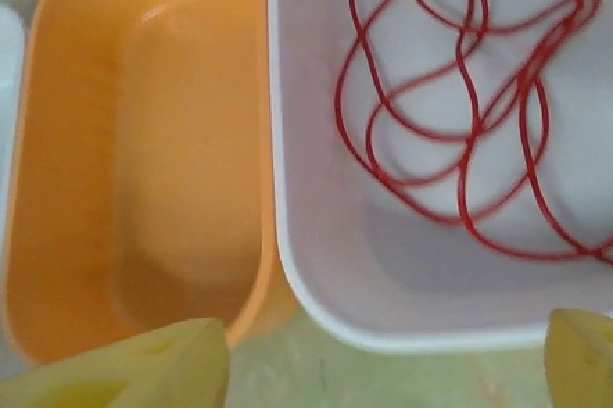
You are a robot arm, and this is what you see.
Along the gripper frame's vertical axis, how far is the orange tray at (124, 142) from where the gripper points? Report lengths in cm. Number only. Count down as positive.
+8.3
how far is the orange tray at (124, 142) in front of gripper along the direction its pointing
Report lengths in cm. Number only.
24.6
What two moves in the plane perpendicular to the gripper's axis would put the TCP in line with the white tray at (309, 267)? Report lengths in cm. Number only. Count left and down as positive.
[+2.9, +7.3]
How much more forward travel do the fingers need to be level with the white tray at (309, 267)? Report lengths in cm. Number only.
11.0
